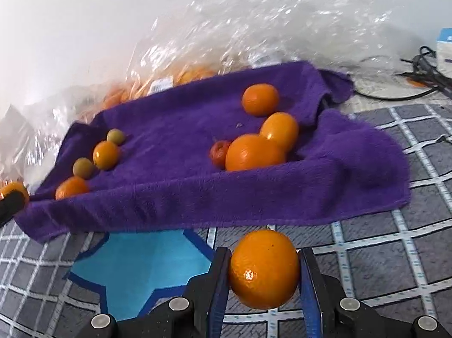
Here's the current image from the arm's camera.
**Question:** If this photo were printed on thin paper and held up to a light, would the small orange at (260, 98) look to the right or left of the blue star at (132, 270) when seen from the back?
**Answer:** left

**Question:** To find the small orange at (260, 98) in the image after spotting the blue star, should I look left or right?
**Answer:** right

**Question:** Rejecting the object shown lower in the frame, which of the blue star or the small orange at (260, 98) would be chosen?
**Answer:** the small orange

